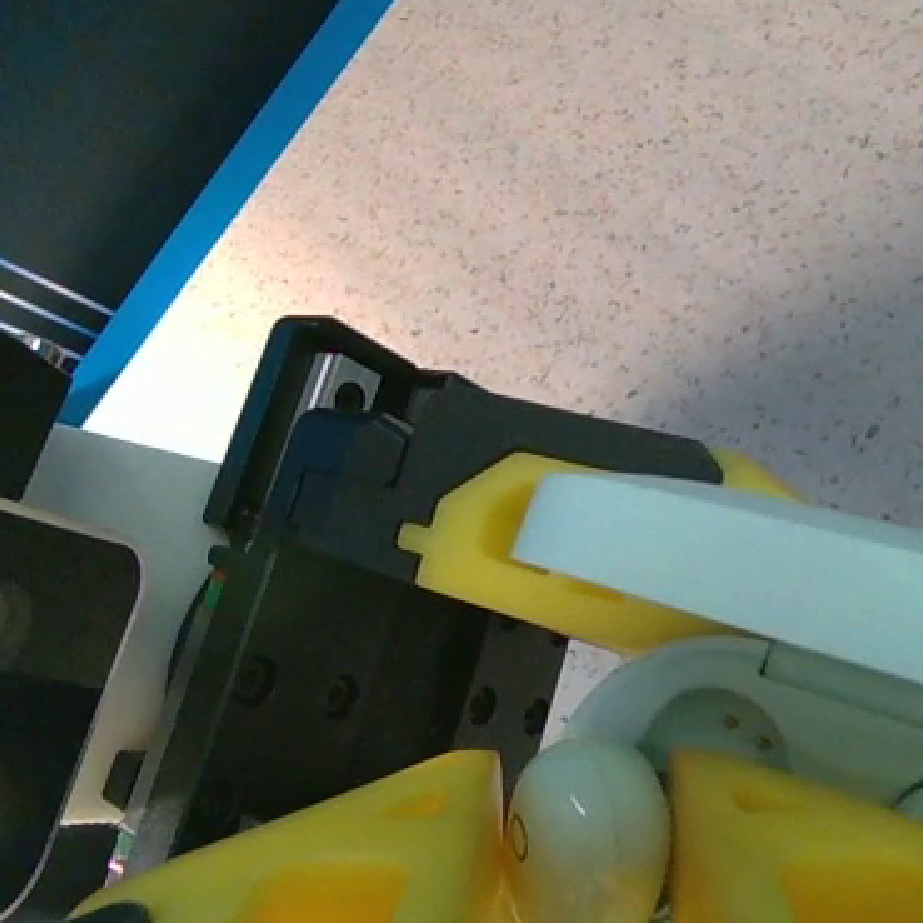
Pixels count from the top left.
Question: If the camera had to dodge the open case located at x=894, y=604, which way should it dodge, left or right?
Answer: left

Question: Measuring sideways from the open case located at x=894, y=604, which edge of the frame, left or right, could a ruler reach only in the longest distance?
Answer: left

